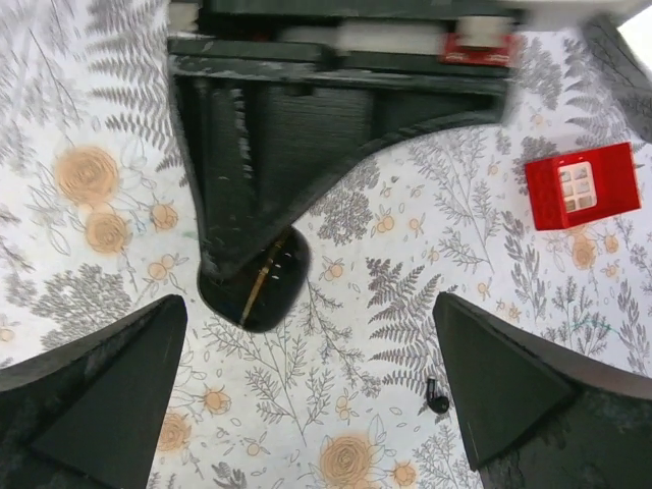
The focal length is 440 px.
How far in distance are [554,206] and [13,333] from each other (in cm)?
43.1

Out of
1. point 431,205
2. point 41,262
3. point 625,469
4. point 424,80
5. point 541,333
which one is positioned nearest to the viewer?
point 625,469

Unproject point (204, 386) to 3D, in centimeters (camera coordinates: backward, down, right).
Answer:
(-31.7, 10.4, -8.9)

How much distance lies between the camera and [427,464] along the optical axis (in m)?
0.375

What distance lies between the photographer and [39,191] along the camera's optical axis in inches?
11.22

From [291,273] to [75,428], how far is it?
105mm

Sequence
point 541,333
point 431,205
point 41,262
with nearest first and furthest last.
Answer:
point 41,262 < point 431,205 < point 541,333

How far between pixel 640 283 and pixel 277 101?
1.581ft

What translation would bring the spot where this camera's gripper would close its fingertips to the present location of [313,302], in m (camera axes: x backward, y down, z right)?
(-0.196, 0.025, -0.005)

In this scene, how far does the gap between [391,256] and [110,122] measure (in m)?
0.235

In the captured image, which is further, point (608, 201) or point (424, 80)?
point (608, 201)

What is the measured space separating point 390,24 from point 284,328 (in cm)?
25.6

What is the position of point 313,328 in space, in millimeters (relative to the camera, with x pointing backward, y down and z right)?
(-345, 66, -10)

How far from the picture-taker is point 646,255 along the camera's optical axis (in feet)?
1.531

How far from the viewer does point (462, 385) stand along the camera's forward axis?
0.124 m

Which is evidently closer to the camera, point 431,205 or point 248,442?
point 248,442

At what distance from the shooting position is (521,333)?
0.345 feet

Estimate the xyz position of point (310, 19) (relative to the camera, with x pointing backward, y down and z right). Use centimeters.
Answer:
(-12.1, -6.1, -0.4)

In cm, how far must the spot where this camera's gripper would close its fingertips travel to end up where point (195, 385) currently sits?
20.5

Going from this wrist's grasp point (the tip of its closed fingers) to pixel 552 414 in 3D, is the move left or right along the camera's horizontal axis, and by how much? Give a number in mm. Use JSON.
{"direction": "right", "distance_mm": 45}

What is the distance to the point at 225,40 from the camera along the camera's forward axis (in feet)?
0.406

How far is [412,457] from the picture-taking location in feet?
1.218

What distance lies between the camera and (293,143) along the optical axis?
137 mm

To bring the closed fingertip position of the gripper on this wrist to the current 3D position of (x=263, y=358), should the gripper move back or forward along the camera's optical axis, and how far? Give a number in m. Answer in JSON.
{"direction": "forward", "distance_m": 0.183}

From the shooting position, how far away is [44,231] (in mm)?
285

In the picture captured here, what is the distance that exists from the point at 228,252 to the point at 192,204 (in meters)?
0.166

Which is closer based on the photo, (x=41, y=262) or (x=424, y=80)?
(x=424, y=80)
